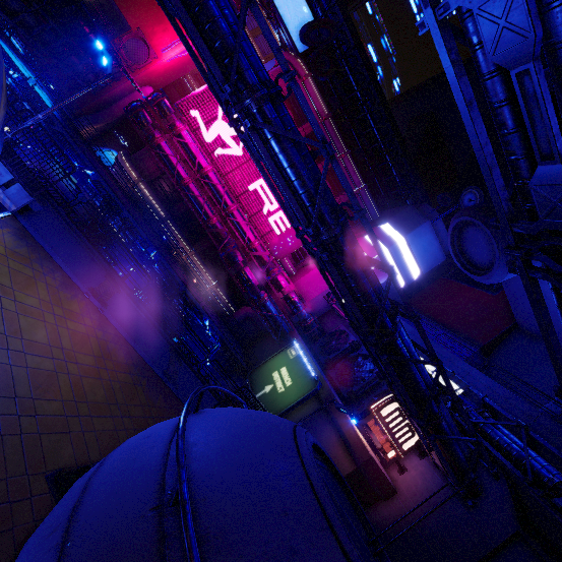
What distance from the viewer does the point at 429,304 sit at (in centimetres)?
4039

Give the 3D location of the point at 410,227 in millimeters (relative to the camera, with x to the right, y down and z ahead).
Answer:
(16311, -6850, 40365)

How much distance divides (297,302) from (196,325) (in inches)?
410

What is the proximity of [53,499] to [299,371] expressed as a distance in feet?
68.9

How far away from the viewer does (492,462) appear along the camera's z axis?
17418 millimetres

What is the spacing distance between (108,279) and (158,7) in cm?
4242

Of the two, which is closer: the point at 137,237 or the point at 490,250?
the point at 490,250

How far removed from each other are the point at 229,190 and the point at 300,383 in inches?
1005

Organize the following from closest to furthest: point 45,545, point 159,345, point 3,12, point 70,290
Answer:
point 45,545 < point 70,290 < point 159,345 < point 3,12

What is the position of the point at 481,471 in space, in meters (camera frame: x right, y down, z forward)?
(10.64, 10.05, 17.42)

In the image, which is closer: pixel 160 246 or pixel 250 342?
pixel 160 246

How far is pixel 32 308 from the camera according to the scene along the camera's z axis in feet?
32.7

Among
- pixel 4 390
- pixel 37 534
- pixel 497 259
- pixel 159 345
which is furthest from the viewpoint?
pixel 497 259

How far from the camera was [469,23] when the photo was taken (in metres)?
4.86

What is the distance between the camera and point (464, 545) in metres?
15.4

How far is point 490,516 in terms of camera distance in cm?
1571

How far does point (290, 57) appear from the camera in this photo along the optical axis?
3792cm

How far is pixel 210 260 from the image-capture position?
42.3m

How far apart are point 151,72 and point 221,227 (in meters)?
24.5

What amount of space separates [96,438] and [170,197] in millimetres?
34358

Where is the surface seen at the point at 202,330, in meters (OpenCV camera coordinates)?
(-7.44, 4.70, 31.49)

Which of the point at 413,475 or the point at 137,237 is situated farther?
the point at 137,237

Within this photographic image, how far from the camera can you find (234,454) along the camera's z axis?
5.81 m
